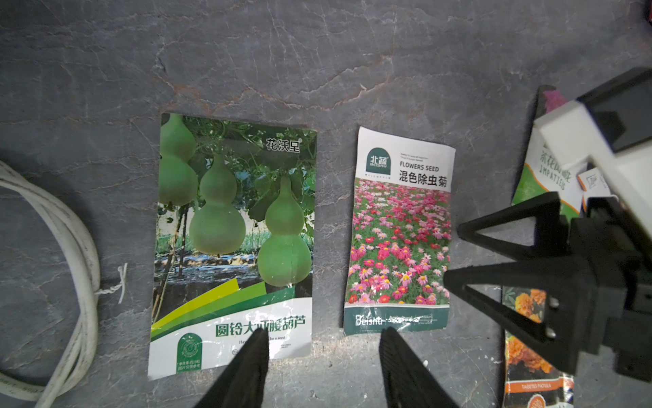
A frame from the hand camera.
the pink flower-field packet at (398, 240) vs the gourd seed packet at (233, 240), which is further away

the pink flower-field packet

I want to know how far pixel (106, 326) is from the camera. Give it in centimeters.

15.1 centimeters

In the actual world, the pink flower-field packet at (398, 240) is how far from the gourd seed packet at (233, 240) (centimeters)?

14.5 centimeters

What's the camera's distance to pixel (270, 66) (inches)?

7.4 inches

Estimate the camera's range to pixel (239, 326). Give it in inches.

6.8 inches

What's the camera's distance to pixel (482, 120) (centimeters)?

24.9 centimeters

